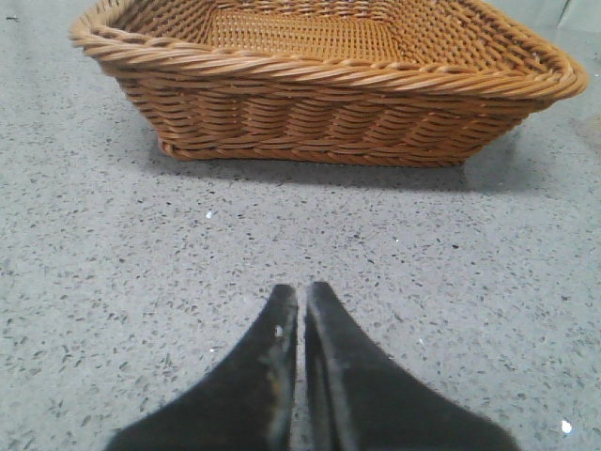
(1) Find the gripper-frame vertical offset from the pointing axis to the brown wicker basket at column 320, row 114. In inches, please. Number only. Use signs: + is down.
Solution: -1.4
(2) With respect to the gripper, is the brown wicker basket at column 320, row 114 located on the left or on the right?
Solution: right
(3) Say the depth of the brown wicker basket at column 320, row 114. In inches, please. Number only.
Solution: 8.8
